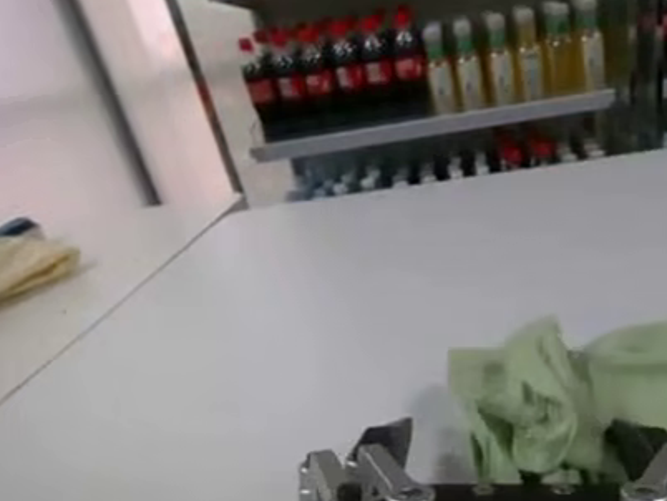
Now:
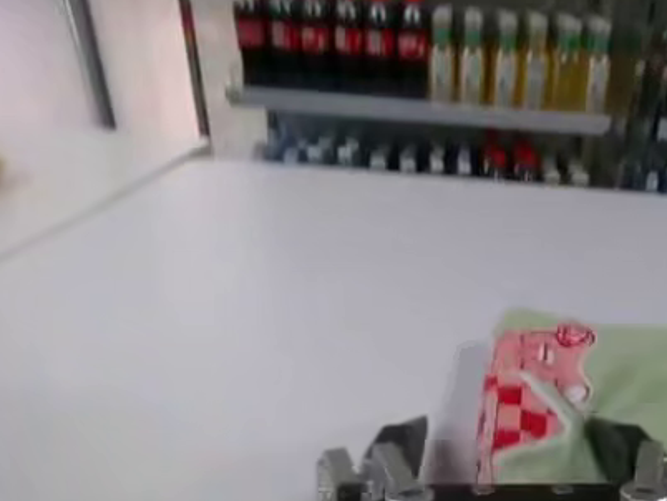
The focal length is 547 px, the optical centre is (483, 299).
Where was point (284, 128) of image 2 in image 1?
[309, 172]
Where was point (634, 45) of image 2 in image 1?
[622, 12]
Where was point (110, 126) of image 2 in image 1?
[155, 203]
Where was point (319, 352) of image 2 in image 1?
[359, 349]
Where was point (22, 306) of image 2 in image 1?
[114, 360]
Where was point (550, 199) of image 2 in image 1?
[558, 183]
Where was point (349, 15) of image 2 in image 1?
[346, 54]
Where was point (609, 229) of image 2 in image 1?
[613, 192]
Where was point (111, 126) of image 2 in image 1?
[157, 202]
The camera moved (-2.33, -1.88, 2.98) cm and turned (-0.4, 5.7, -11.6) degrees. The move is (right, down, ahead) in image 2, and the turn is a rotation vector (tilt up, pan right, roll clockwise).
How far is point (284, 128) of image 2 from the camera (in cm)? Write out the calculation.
In image 1: (309, 172)
Lens distortion: small
With the camera's turn undone = (309, 172) rotated by (0.4, -5.7, 11.6) degrees = (278, 124)
Parallax in x = 278 - 284 = -6 px, too small to triangulate
Depth ~ 145.3 cm
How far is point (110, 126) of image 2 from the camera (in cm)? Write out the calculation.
In image 1: (155, 203)
Lens distortion: small
With the camera's turn undone = (155, 203) rotated by (0.4, -5.7, 11.6) degrees = (105, 118)
Parallax in y = 118 - 126 = -8 px, too small to triangulate
Depth ~ 176.1 cm
